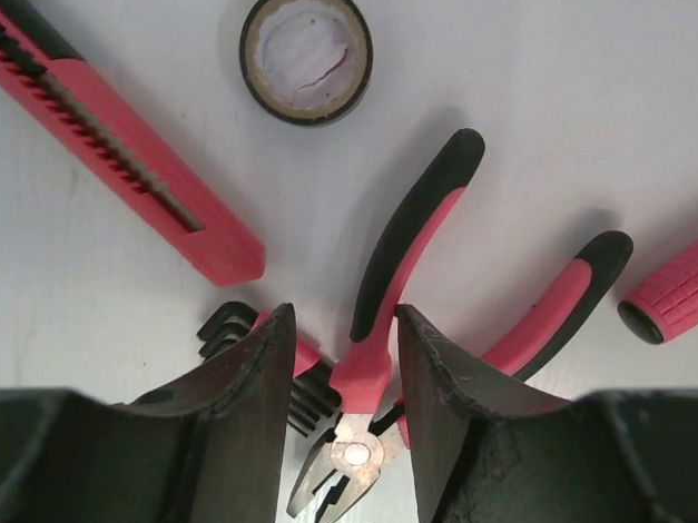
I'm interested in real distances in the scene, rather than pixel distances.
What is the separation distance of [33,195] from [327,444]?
14.5cm

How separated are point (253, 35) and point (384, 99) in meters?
0.047

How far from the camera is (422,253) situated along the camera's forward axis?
0.161 m

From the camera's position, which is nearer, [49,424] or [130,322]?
[49,424]

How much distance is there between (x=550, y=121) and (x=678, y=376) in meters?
0.115

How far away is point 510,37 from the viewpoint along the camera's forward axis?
0.143 m

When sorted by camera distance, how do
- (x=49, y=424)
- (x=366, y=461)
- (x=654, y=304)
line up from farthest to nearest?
(x=366, y=461)
(x=654, y=304)
(x=49, y=424)

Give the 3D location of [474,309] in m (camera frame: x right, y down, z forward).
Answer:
(0.048, 0.019, 0.166)

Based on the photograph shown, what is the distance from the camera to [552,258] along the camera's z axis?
0.160 meters

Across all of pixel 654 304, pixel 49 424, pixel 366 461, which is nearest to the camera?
pixel 49 424

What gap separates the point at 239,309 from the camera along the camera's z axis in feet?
0.529

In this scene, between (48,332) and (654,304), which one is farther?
(48,332)

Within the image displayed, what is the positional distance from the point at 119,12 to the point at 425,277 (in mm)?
140

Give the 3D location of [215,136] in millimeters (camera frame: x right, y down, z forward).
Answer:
(-47, -44, 153)

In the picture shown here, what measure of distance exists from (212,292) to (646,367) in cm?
17.4

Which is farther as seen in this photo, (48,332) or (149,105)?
(48,332)

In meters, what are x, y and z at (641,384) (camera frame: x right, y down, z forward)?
(0.118, 0.050, 0.172)

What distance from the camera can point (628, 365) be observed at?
0.557ft

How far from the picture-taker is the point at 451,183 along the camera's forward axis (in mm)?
144

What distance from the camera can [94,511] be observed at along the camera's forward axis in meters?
0.038

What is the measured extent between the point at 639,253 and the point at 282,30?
14.9 cm

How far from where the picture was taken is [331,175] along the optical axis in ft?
0.509

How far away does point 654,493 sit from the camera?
0.096ft
